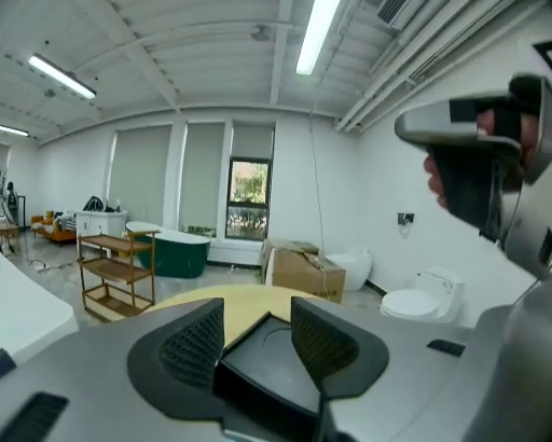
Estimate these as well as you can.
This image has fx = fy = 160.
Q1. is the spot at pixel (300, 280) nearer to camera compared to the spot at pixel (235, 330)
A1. no

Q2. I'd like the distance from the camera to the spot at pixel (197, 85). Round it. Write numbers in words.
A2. seven feet

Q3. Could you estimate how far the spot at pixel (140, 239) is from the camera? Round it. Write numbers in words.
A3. six feet

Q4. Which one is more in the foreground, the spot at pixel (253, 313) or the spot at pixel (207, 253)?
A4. the spot at pixel (253, 313)

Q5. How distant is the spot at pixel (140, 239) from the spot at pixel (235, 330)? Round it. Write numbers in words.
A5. eight feet

